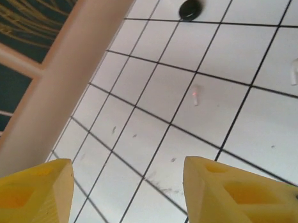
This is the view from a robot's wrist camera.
Looking down the gripper's axis, the fingertips are behind the earbuds seen at [194, 96] by 11 in.
With respect to the gripper tips, the lateral displacement of the earbuds seen at [194, 96] is 5 in right.
